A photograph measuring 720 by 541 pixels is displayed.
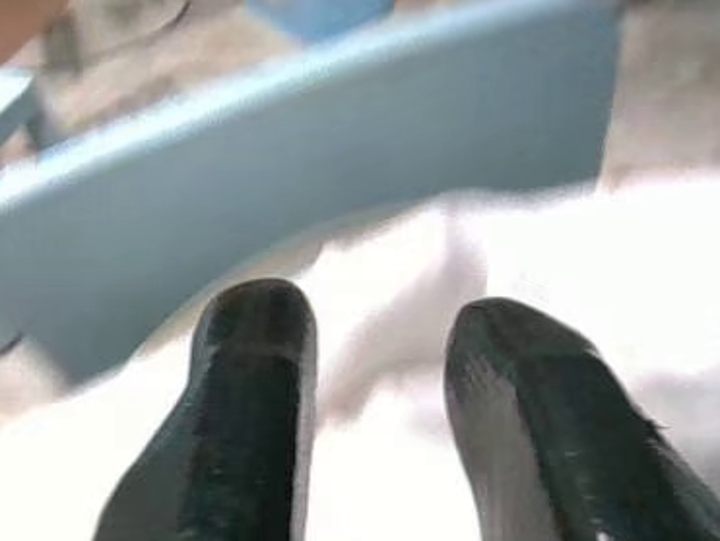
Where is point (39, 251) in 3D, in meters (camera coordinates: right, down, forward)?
(-0.152, -0.009, 0.368)

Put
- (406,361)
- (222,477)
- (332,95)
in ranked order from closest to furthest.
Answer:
(222,477) < (406,361) < (332,95)

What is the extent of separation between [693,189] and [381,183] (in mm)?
177

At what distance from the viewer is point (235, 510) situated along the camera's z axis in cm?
5.9

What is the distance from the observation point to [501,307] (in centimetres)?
9.7

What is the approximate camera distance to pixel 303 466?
0.234ft

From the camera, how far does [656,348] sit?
25.2 centimetres

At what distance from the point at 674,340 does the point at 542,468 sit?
20.5 cm

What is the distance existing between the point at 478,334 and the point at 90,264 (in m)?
0.324

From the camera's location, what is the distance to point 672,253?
0.272 metres

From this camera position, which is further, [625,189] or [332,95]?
[332,95]

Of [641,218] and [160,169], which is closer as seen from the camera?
[641,218]

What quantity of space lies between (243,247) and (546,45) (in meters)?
0.196

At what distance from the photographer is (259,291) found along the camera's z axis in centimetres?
9.7

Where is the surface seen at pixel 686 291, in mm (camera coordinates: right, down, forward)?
(107, 7, 262)

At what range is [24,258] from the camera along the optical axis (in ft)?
1.203

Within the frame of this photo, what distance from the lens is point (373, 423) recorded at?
20.9 cm

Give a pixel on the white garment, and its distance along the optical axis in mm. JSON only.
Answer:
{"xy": [641, 338], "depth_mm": 254}
